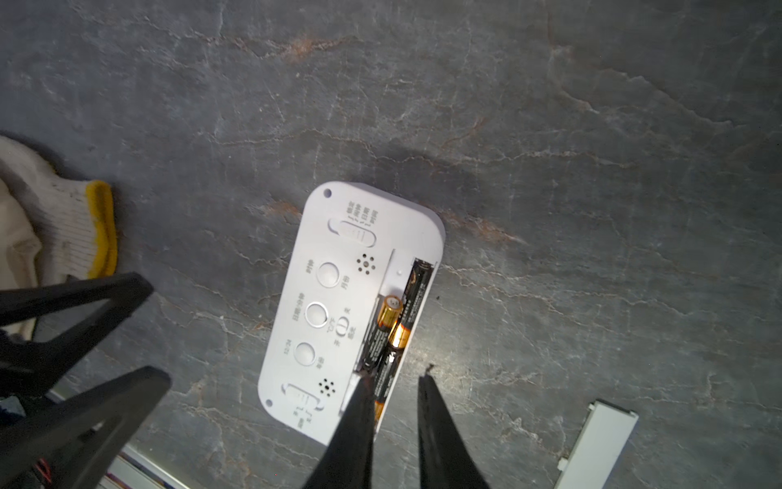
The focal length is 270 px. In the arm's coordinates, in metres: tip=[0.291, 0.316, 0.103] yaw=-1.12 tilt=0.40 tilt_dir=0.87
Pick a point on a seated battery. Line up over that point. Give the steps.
Seated battery: at (417, 283)
Spot straight below the gripper: (410, 333)
Error right in the image: about 0.003 m
Error up in the image: about 0.025 m
Image right, in the arm's axes = (cos(yaw), sin(yaw)) = (cos(-1.12), sin(-1.12)) = (0.436, -0.900)
Image up, in the arm's axes = (-sin(yaw), cos(yaw)) = (0.900, 0.436)
Move = error right * image right + error up * image up = 0.003 * (0.436, -0.900) + 0.025 * (0.900, 0.436) = (0.024, 0.008) m
Target = tip + move = (0.291, 0.316) + (0.024, 0.008) = (0.315, 0.324) m
Distance to move = sqrt(0.024^2 + 0.008^2) = 0.025 m
Lined up to begin with (within 0.02 m)? 0.025 >= 0.02, so no
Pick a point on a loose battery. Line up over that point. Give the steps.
Loose battery: at (384, 329)
Spot straight below the gripper: (410, 333)
Error right in the image: about -0.013 m
Error up in the image: about 0.002 m
Image right, in the arm's axes = (cos(yaw), sin(yaw)) = (cos(-1.12), sin(-1.12)) = (0.436, -0.900)
Image up, in the arm's axes = (-sin(yaw), cos(yaw)) = (0.900, 0.436)
Move = error right * image right + error up * image up = -0.013 * (0.436, -0.900) + 0.002 * (0.900, 0.436) = (-0.004, 0.013) m
Target = tip + move = (0.291, 0.316) + (-0.004, 0.013) = (0.287, 0.329) m
Distance to move = sqrt((-0.004)^2 + 0.013^2) = 0.014 m
Lined up to begin with (within 0.02 m)? 0.014 < 0.02, so yes
